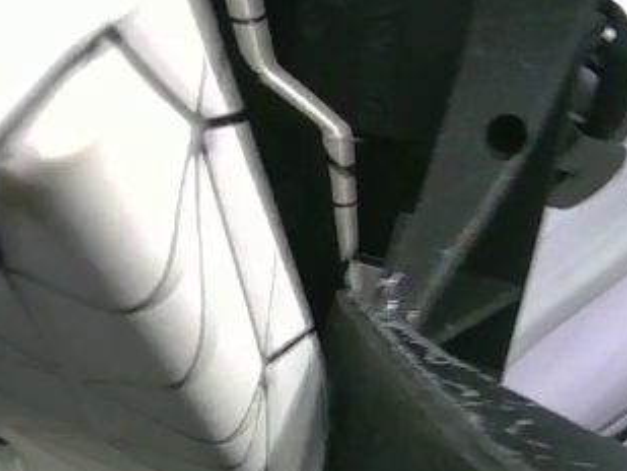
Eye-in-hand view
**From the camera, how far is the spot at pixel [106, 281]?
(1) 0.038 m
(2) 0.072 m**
2

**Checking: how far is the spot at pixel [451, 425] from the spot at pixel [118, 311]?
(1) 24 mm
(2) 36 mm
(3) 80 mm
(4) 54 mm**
2

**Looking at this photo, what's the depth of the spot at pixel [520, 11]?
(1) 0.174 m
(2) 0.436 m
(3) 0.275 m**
1

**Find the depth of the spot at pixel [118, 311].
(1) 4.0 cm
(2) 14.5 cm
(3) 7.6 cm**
3

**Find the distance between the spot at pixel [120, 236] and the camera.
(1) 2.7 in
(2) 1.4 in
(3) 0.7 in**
1

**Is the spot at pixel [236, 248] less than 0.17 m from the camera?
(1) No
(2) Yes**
2

